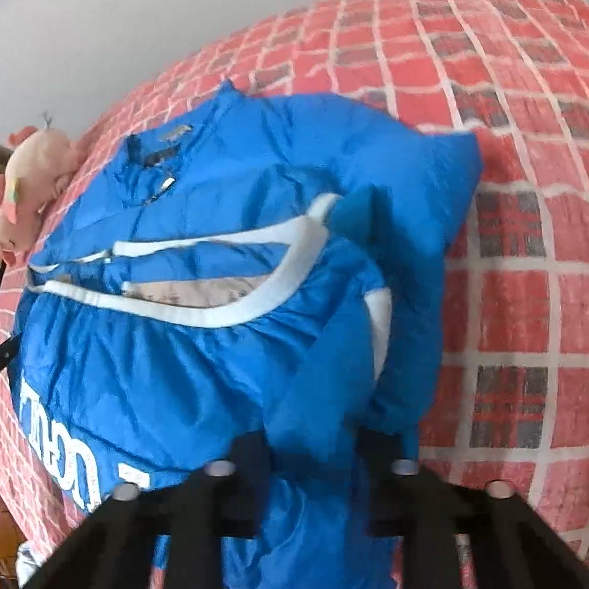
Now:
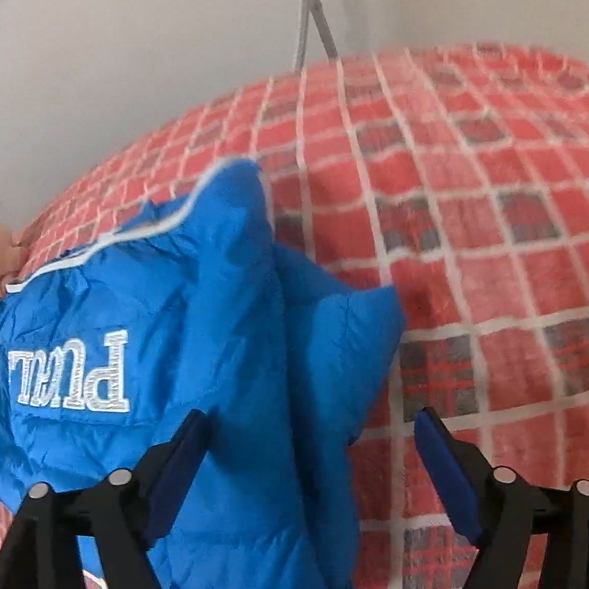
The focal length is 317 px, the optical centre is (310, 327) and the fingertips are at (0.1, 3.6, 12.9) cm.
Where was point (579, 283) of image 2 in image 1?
out of view
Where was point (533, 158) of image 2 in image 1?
out of view
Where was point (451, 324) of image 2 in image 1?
[520, 181]
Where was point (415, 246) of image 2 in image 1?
[487, 122]
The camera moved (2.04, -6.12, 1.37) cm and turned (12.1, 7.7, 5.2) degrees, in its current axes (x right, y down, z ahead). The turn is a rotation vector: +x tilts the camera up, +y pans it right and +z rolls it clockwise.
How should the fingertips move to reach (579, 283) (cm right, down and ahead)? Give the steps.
Same point in image 1: out of view, so can't triangulate
Estimated depth ~ 14.2 cm
Right of the camera ~ 16.8 cm
Down from the camera ~ -2.8 cm
Offset = (right, down, depth) - fingertips = (16.8, -2.8, 14.2) - (0.1, 3.6, 12.9) = (16.7, -6.4, 1.3) cm
Is that point where the fingertips would close? no
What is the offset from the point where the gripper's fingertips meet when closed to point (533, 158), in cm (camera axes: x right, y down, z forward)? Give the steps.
Same point in image 1: out of view, so can't triangulate
Estimated depth ~ 17.9 cm
Right of the camera ~ 17.9 cm
Down from the camera ~ -13.5 cm
Offset = (right, down, depth) - fingertips = (17.9, -13.5, 17.9) - (0.1, 3.6, 12.9) = (17.8, -17.1, 5.0) cm
Is that point where the fingertips would close? no
